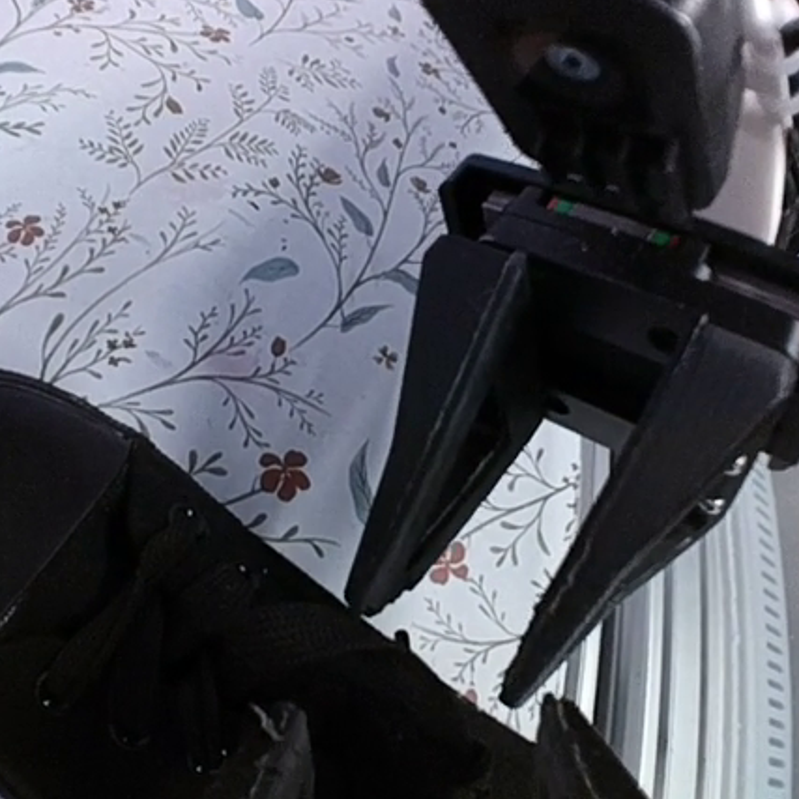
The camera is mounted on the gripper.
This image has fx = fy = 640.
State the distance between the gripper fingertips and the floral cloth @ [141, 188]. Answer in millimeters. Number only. 213
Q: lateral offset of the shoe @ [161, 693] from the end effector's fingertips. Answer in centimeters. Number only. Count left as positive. +5.1
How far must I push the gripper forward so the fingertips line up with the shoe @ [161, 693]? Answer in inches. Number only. 0.4
